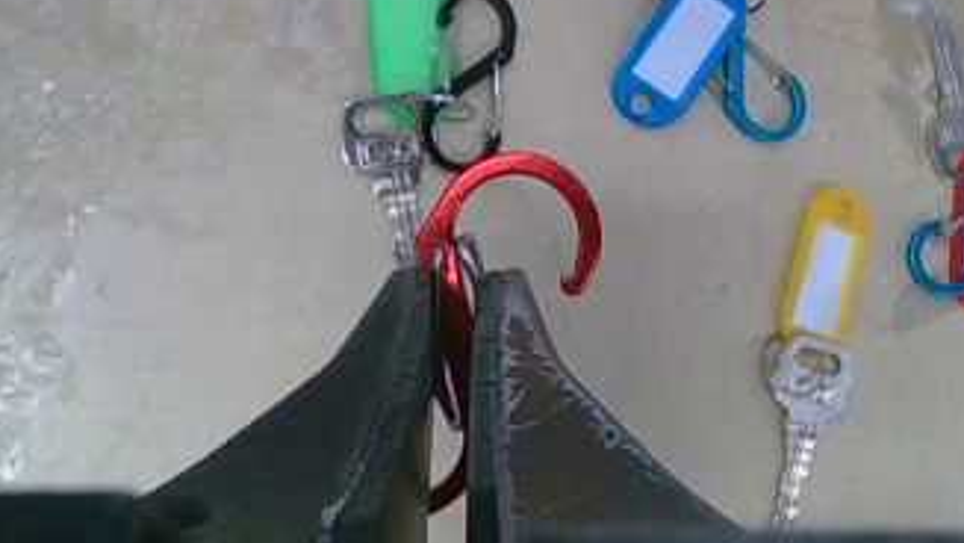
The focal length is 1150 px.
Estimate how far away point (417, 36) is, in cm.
30.4
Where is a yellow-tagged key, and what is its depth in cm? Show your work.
Location: (835, 234)
Opposite edges: (812, 334), (841, 187)
Size in the image = √((841 - 812)² + (334 - 187)²) = 150 px
Actual size ≈ 4.3 cm
Distance = focal length · actual size / size in the image = 1150 · 4.3 / 150 = 33.0 cm
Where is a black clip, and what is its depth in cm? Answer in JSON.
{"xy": [499, 51], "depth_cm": 30.9}
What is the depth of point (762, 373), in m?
0.316
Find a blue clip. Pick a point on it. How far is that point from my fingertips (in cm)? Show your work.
Where the fingertips would meet: pixel (461, 297), depth ≈ 14.8 cm
Blue clip: pixel (788, 81), depth ≈ 32.9 cm
Ahead = object depth - fingertip depth = 32.9 - 14.8 = 18.1 cm
Right of the fingertips ≈ 8.4 cm
Down from the fingertips ≈ -3.1 cm
Total distance = √(ahead² + right² + down²) = √(18.1² + 8.4² + (-3.1)²) = 20.2 cm
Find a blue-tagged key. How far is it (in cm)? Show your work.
Location: (697, 22)
Opposite edges: (648, 26), (713, 74)
Size in the image = √((713 - 648)² + (74 - 26)²) = 81 px
Actual size ≈ 2.2 cm
Distance = focal length · actual size / size in the image = 1150 · 2.2 / 81 = 31.2 cm
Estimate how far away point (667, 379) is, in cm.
30.9
